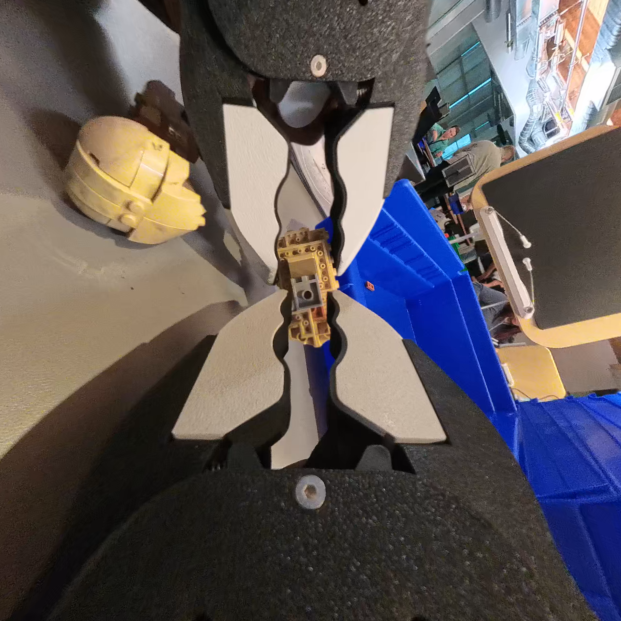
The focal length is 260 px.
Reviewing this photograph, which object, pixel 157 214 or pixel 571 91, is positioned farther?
pixel 571 91

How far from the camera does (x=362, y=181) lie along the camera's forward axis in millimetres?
132

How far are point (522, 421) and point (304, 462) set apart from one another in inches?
13.72

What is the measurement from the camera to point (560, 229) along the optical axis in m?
0.449

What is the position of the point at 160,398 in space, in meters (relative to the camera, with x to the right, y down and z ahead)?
(-0.041, 0.024, 0.071)

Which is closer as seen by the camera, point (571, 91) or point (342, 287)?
point (342, 287)

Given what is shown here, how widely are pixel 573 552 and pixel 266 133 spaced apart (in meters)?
0.349

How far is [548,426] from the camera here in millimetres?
323

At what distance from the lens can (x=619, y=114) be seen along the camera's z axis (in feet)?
12.475

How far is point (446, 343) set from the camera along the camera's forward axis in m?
0.399

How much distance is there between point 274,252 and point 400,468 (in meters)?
0.114

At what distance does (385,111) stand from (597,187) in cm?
56.5

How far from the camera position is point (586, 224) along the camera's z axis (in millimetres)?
438

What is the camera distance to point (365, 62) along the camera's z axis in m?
0.099

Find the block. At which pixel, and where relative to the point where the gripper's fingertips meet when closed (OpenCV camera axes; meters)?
(307, 285), offset (-0.001, -0.006, 0.010)

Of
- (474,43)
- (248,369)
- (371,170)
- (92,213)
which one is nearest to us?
(248,369)

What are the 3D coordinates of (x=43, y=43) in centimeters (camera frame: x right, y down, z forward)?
(-12.6, -12.6, 12.3)

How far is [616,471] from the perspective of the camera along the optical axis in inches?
8.42
